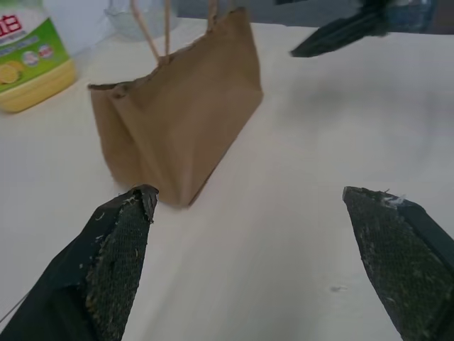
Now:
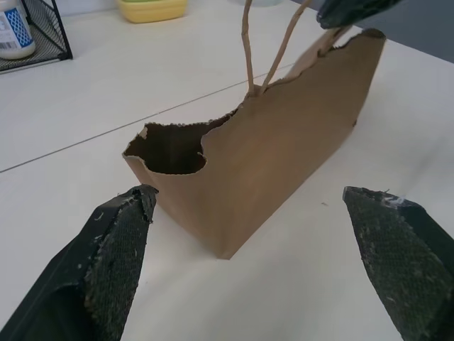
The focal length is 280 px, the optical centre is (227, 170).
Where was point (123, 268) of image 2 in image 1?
on the gripper
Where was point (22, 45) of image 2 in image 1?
out of view
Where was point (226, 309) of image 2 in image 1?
out of view
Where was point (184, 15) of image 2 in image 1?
[77, 79]
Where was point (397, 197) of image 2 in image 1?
on the gripper
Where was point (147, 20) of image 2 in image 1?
[33, 103]
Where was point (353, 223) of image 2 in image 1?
on the gripper
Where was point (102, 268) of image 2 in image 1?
on the gripper
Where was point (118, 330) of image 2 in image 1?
on the gripper
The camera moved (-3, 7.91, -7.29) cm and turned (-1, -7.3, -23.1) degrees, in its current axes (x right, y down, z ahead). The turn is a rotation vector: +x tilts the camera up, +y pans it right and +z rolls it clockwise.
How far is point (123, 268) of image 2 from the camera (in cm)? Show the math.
Match in image 1: it moves with the camera, so can't triangulate
Depth by eye ≈ 7.4 cm
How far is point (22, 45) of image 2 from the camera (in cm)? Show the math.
Match in image 1: out of view, so can't triangulate
Depth by eye ≈ 41.2 cm
